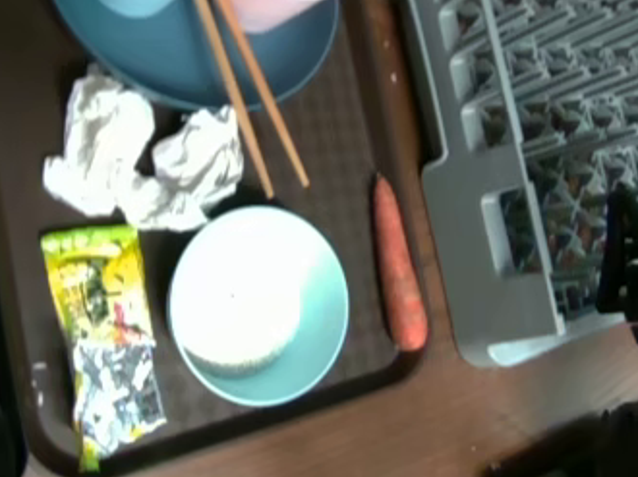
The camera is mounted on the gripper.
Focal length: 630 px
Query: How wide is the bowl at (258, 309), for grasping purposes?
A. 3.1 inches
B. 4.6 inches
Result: B
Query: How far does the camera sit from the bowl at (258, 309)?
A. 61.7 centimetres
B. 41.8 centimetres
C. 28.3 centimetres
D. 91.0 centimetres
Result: B
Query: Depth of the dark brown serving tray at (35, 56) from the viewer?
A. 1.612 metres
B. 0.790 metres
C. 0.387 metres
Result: C
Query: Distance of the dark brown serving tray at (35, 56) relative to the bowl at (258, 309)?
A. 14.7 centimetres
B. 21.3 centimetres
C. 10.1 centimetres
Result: B
